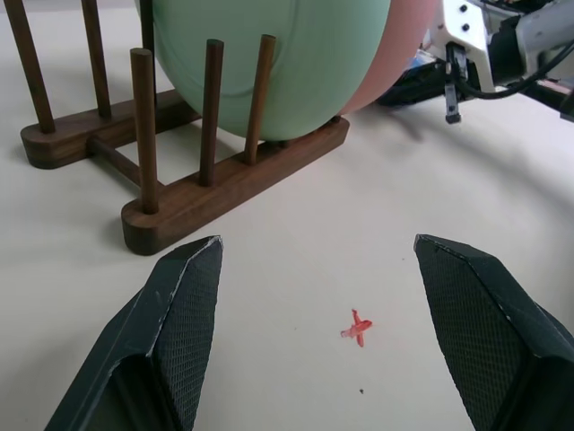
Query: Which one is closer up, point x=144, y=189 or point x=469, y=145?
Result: point x=144, y=189
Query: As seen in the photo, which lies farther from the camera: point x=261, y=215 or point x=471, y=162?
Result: point x=471, y=162
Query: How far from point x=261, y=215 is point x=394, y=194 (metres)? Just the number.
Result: 0.115
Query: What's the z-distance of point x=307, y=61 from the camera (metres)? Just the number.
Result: 0.189
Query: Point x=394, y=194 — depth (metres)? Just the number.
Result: 0.282
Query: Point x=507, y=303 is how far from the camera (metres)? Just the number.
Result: 0.066
